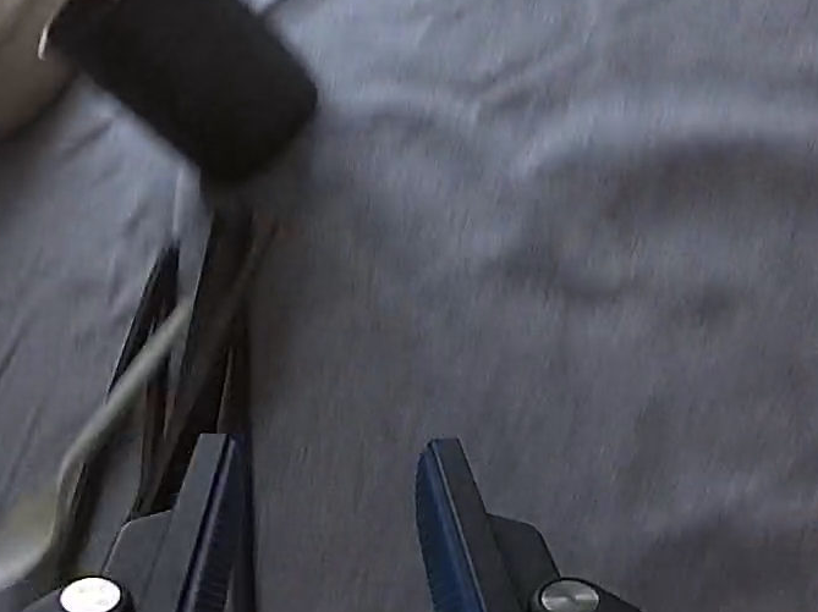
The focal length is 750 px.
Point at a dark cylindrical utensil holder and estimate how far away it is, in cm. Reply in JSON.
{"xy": [181, 50], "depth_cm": 28.9}
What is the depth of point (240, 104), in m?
0.31
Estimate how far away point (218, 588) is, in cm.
9.1
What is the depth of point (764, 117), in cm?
18.4
